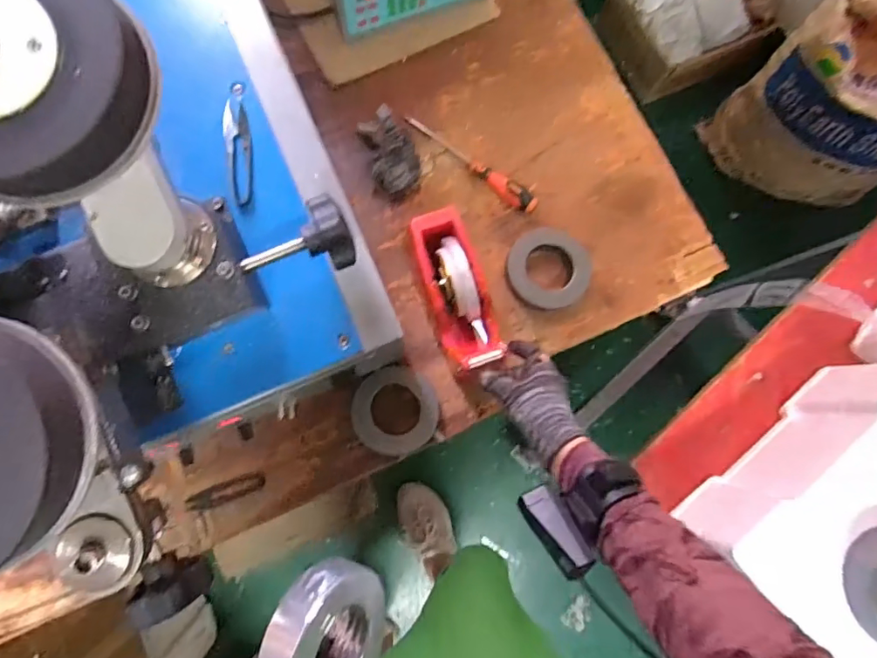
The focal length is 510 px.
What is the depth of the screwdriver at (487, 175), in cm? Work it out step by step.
Opposite edges: (404, 121), (537, 203)
Actual span across the view ≈ 21.3 cm
Span in the image = √((537 − 404)² + (203 − 121)²) = 156 px
Distance from the camera = focal length × actual span ÷ span in the image = 510 × 21.3 ÷ 156 = 69.6 cm
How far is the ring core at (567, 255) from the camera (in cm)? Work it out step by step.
Opposite edges: (504, 268), (592, 268)
Actual span across the view ≈ 11.5 cm
Span in the image = 592 − 504 = 88 px
Distance from the camera = focal length × actual span ÷ span in the image = 510 × 11.5 ÷ 88 = 66.6 cm
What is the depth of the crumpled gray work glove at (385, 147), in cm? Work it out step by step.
Opposite edges: (377, 109), (407, 197)
Actual span across the view ≈ 12.5 cm
Span in the image = √((407 − 377)² + (197 − 109)²) = 93 px
Distance from the camera = focal length × actual span ÷ span in the image = 510 × 12.5 ÷ 93 = 68.5 cm
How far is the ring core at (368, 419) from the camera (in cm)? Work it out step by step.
Opposite edges: (394, 365), (394, 458)
Actual span across the view ≈ 11.5 cm
Span in the image = 458 − 365 = 93 px
Distance from the camera = focal length × actual span ÷ span in the image = 510 × 11.5 ÷ 93 = 63.1 cm
